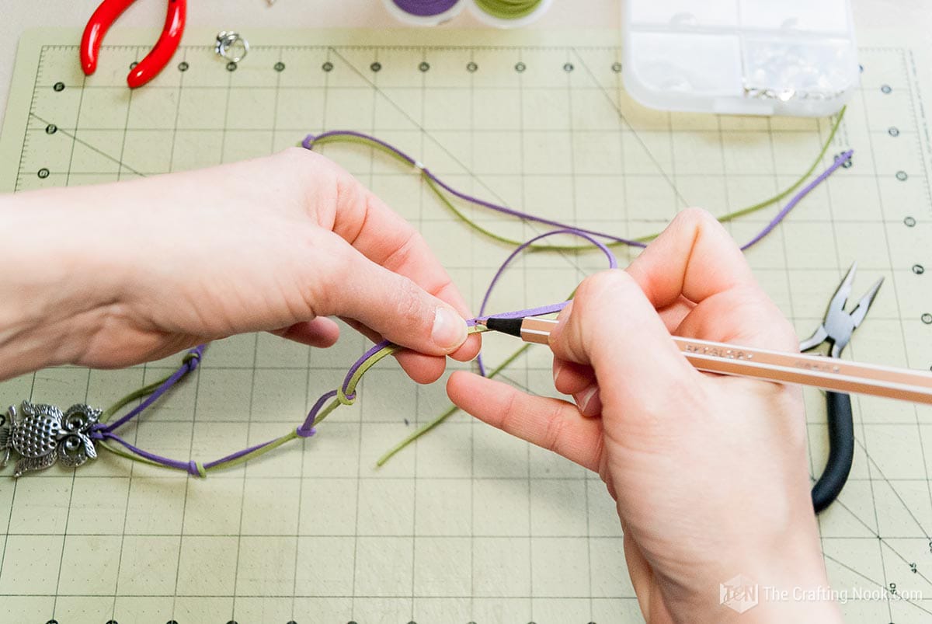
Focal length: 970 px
Input: The point at (324, 282) is how far from the camera?
Output: It's roughly 0.373 metres from the lens.
Input: Can you tell how far the black handled pliers at (835, 400) is from the camera?
Output: Estimated at 0.451 metres.
Input: how far apart the point at (296, 508) and the black handled pliers at (835, 400)
Output: About 0.256 metres, straight-line.
